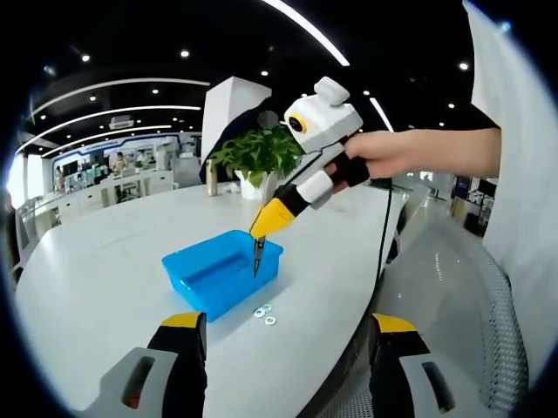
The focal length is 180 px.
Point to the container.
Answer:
[220, 272]

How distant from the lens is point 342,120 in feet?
0.545

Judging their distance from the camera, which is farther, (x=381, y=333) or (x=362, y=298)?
(x=362, y=298)

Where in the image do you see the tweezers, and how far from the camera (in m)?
(259,257), 0.208 m

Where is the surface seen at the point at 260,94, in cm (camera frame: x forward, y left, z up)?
(266.7, 52.4, 238.0)

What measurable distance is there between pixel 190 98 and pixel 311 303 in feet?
15.276

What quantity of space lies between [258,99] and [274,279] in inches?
133.41

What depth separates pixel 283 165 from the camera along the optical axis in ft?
2.427

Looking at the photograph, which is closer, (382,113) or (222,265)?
(222,265)

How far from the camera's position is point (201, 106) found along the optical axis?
11.289ft

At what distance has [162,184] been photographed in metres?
2.098

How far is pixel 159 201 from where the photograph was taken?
28.50 inches

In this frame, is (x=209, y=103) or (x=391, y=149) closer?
(x=391, y=149)

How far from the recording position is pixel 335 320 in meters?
0.226

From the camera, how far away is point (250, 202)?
0.752 m

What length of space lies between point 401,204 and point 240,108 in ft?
9.276

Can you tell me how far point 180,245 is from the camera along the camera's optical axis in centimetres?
38.4

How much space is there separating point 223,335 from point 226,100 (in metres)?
3.265

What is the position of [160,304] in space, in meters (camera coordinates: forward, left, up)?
(0.211, 0.195, -0.119)
